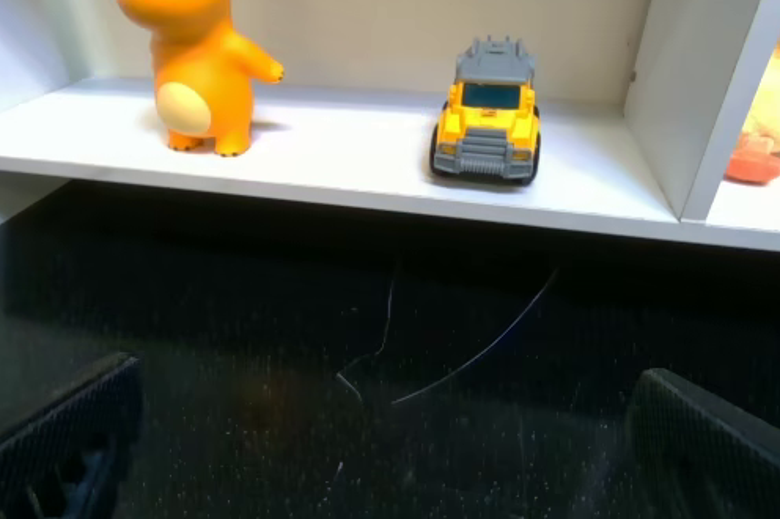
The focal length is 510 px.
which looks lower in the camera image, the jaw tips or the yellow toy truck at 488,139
In the camera image, the jaw tips appear lower than the yellow toy truck at 488,139.
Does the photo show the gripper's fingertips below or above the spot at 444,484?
In the photo, the gripper's fingertips are above the spot at 444,484.
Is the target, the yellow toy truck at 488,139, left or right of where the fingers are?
Pretty sure it's right.
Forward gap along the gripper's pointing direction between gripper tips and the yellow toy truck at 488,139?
20.8 centimeters more.
